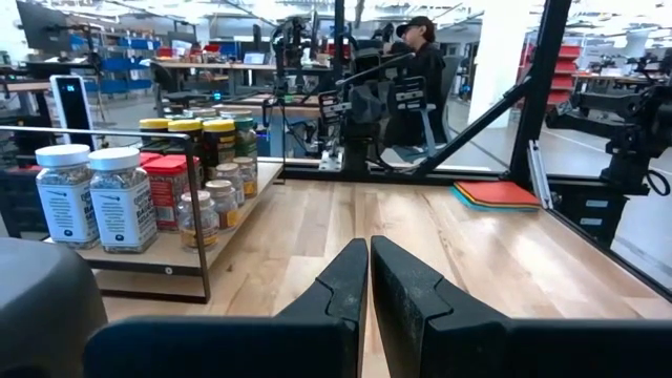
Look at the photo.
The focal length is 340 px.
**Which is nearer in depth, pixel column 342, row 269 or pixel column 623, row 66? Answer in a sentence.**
Measured from the camera, the closer of pixel column 342, row 269 and pixel column 623, row 66 is pixel column 342, row 269.

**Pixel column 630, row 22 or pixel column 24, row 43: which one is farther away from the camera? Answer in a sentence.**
Of the pair pixel column 630, row 22 and pixel column 24, row 43, the one farther out is pixel column 630, row 22.

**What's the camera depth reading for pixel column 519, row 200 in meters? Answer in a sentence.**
The distance from the camera to pixel column 519, row 200 comes out to 0.61 m.

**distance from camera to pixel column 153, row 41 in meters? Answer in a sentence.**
Pixel column 153, row 41 appears at a camera distance of 3.67 m.

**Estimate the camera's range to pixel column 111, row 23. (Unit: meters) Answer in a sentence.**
Along the camera's viewing axis, pixel column 111, row 23 is 3.48 m out.

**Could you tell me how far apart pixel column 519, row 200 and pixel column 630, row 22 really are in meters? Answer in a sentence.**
The estimated distance from pixel column 630, row 22 to pixel column 519, row 200 is 4.49 m.

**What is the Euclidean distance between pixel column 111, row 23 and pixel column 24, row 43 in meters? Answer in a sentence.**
Going straight from pixel column 111, row 23 to pixel column 24, row 43 covers 0.81 m.

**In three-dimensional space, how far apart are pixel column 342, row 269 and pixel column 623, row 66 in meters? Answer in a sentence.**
The segment joining pixel column 342, row 269 and pixel column 623, row 66 has a length of 4.99 m.

